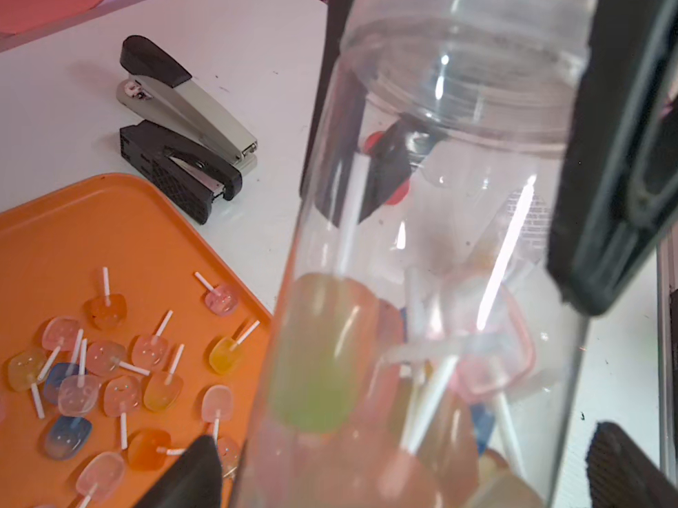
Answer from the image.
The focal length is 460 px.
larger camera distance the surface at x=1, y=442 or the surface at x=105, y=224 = the surface at x=105, y=224
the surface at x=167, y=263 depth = 385 mm
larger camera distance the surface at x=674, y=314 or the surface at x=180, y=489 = the surface at x=674, y=314
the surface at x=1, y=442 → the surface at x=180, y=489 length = 278 mm
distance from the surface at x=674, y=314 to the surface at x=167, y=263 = 529 mm
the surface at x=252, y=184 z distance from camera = 456 mm
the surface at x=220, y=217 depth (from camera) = 424 mm
